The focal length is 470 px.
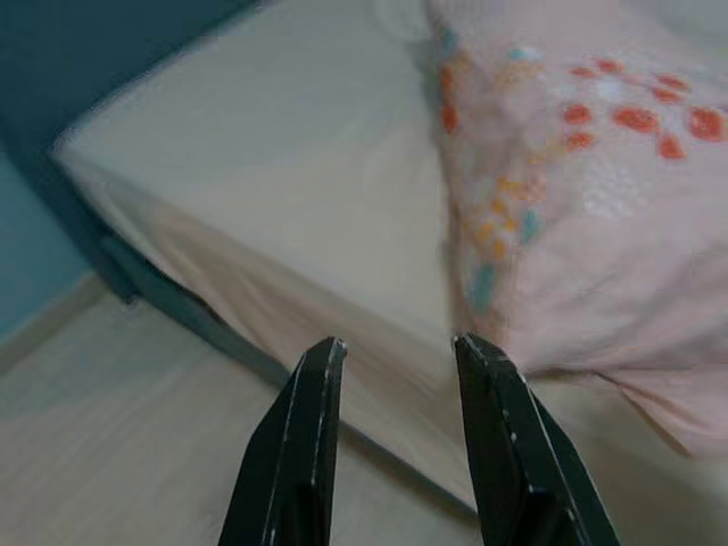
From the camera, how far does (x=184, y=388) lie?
2.989 ft

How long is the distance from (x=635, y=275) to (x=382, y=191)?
0.315m

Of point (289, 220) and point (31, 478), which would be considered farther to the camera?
point (31, 478)

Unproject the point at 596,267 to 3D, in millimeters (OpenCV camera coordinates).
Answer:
(172, -5, 348)

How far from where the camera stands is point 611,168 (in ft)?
1.208

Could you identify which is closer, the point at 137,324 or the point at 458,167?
the point at 458,167

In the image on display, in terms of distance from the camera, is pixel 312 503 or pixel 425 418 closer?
pixel 312 503

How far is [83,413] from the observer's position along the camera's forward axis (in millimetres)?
889

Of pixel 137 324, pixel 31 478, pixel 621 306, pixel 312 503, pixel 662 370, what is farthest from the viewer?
pixel 137 324

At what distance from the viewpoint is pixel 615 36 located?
507mm

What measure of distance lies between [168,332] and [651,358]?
892 millimetres

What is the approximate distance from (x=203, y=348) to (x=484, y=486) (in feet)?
3.127

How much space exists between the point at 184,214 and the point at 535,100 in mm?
430

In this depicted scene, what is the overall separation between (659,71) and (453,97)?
210 mm

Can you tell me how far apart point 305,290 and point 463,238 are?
18.7 cm

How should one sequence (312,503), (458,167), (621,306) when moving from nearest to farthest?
(312,503), (621,306), (458,167)

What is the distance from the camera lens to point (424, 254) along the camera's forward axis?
51.9 cm

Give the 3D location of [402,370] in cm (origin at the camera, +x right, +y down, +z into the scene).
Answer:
(3.6, 10.1, 48.9)

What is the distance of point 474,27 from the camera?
565 millimetres

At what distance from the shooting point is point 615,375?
1.376 feet

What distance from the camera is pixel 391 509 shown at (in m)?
0.778

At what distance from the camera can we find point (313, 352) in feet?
0.332

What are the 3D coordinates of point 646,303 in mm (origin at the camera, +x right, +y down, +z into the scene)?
(214, 22, 354)
